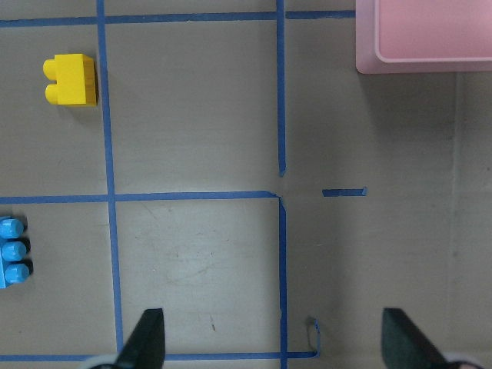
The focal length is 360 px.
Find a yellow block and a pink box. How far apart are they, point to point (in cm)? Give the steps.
Yellow block: at (71, 79), depth ≈ 45.7 cm
Pink box: at (423, 39), depth ≈ 47.3 cm
Gap across the image ≈ 46.2 cm
Depth gap = 47.3 − 45.7 = 1.6 cm
Total distance = √(gap across the image² + depth gap²) = √(46.2² + 1.6²) = 46.2 cm
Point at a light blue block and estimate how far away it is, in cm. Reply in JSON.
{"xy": [14, 250], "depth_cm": 48.4}
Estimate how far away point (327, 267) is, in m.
0.510
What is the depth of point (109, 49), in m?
0.483
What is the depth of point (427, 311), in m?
0.515
